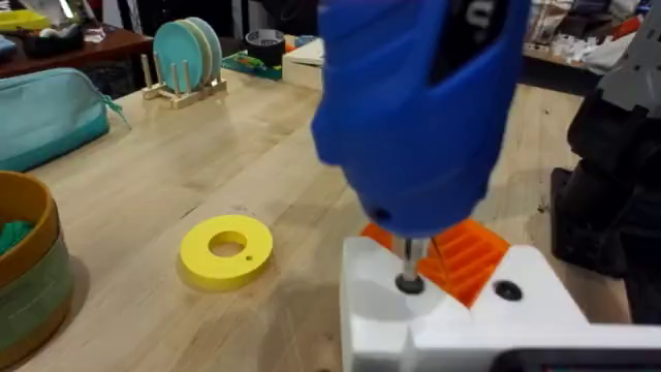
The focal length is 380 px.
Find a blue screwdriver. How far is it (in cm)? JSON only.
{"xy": [423, 104], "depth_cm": 9.2}
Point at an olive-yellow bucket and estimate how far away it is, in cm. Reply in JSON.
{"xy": [32, 269], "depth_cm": 25.2}
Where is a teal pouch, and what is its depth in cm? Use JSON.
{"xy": [48, 114], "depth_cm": 49.0}
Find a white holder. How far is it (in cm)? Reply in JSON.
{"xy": [414, 310], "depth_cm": 10.6}
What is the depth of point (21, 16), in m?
1.36
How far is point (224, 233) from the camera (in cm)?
38.5
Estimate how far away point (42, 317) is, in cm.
27.7
